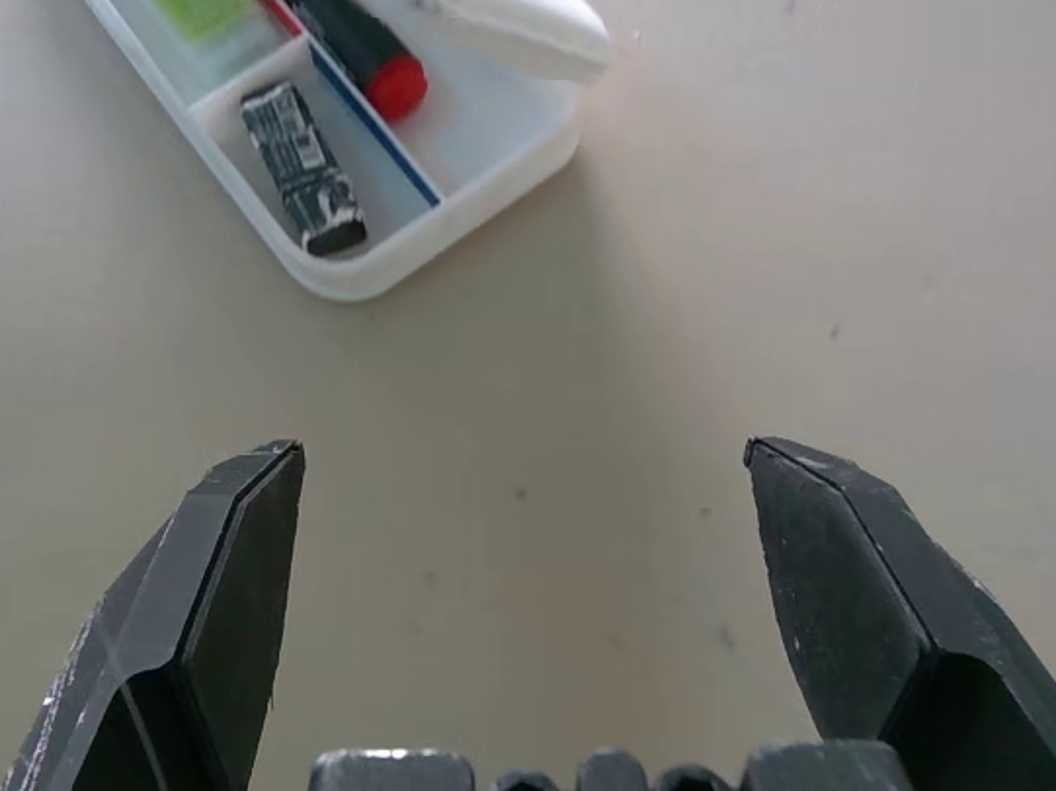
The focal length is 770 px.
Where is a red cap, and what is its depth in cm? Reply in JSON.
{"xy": [397, 86], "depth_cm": 19.7}
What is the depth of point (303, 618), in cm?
17.3
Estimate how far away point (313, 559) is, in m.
0.177
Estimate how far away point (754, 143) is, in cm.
20.5
